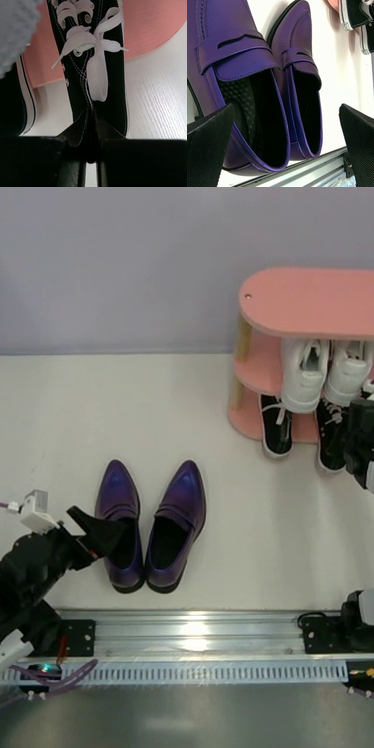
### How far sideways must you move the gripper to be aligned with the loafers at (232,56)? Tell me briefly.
About 0.058 meters left, I think.

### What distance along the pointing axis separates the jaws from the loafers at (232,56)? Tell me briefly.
0.064 meters ahead.

